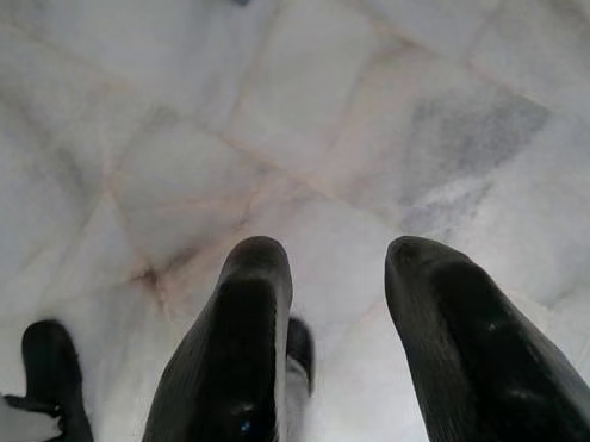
Q1. Estimate depth: the pale marble floor near (442,85).
A1. 668 millimeters

Q2. Estimate depth: the point at (148,182).
A2. 666 millimeters

Q3. Estimate depth: the point at (355,372).
A3. 625 millimeters

Q4. Estimate depth: the point at (498,5).
A4. 681 millimeters

Q5. Estimate depth: the point at (148,174).
A5. 667 millimeters

